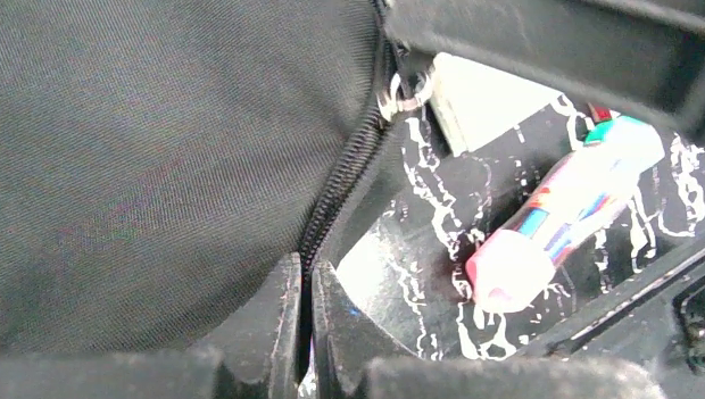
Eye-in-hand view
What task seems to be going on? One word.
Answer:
Zipping
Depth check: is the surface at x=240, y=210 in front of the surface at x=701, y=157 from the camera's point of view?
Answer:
yes
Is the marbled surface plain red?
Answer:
No, it's black with white veins.
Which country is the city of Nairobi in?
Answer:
Nairobi is in Kenya.
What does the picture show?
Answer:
A gripper is at the zipper of a dark fabric item on a black and white marbled surface, with a colorful tube-like object nearby.
